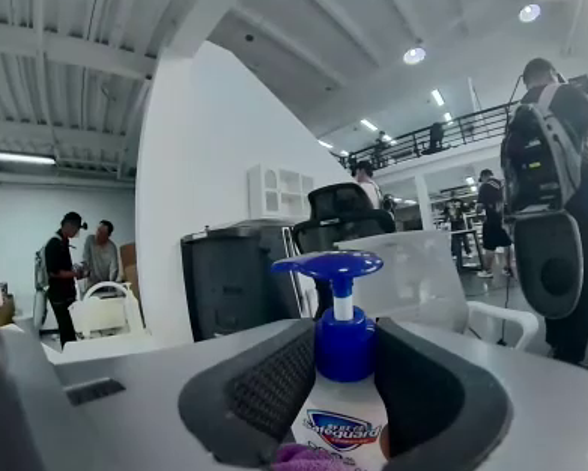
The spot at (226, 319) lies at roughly 1.22 m from the camera.
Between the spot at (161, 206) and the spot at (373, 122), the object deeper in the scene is the spot at (373, 122).
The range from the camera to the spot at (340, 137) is 6.88 m.
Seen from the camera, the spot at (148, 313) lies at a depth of 1.24 m.
